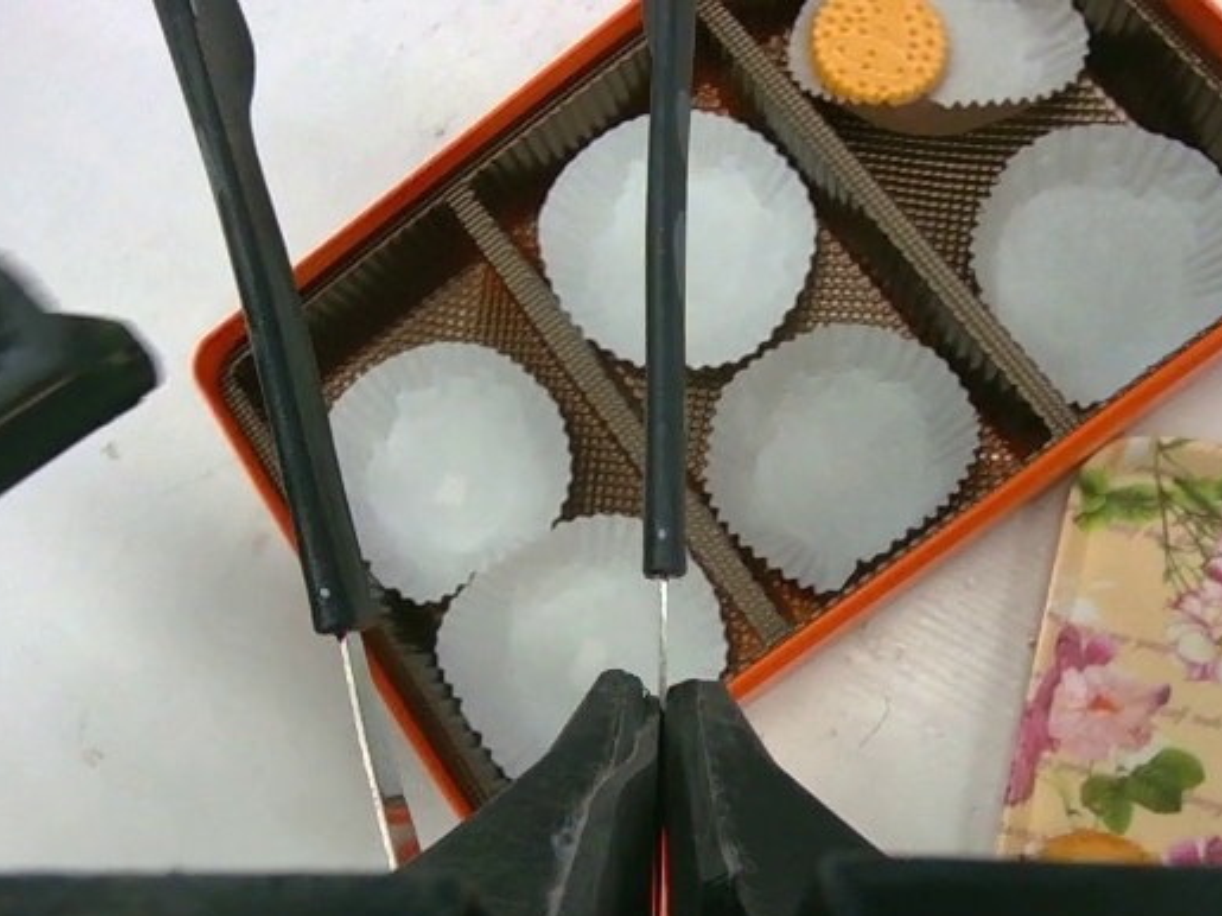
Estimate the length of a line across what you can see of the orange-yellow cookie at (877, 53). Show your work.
Real size ≈ 4.6 cm
Opposite edges: (812, 53), (947, 53)
Size in pixels = 947 − 812 = 135 px
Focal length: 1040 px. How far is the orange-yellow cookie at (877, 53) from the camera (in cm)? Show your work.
Depth = focal length × real size ÷ size in pixels = 1040 × 4.6 ÷ 135 = 35.4 cm
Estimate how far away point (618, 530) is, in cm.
35.0
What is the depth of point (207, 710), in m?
0.388
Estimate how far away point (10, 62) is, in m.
0.449
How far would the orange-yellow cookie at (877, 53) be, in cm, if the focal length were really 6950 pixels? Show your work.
Depth = focal length × real size ÷ size in pixels = 6950 × 4.6 ÷ 135 = 236.8 cm
